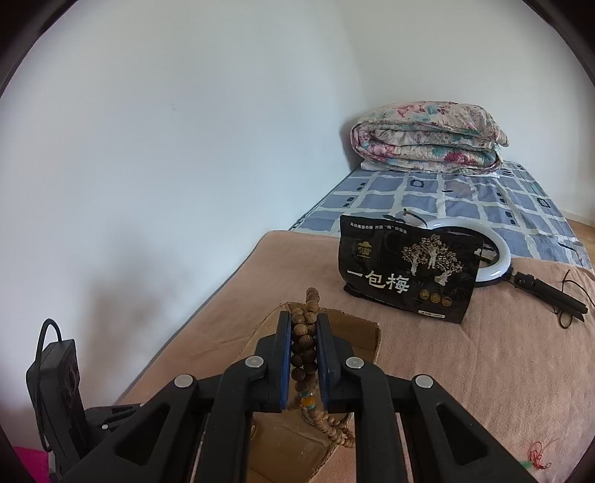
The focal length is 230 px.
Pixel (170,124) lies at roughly 14.3 inches from the camera.
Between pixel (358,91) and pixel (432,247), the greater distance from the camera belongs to pixel (358,91).
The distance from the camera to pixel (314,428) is 9.3 inches.
